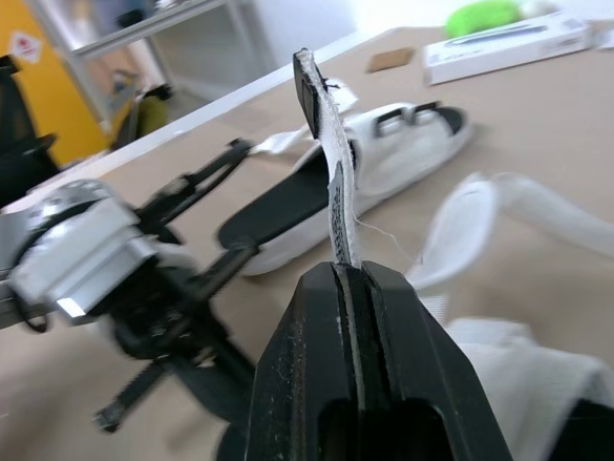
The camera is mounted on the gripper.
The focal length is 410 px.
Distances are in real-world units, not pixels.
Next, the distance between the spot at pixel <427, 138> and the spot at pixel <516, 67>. ~23.0 centimeters
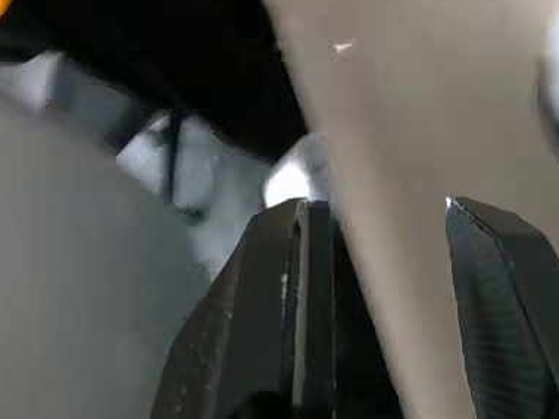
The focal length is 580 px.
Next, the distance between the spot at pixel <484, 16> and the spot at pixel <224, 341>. ~17.4 centimeters
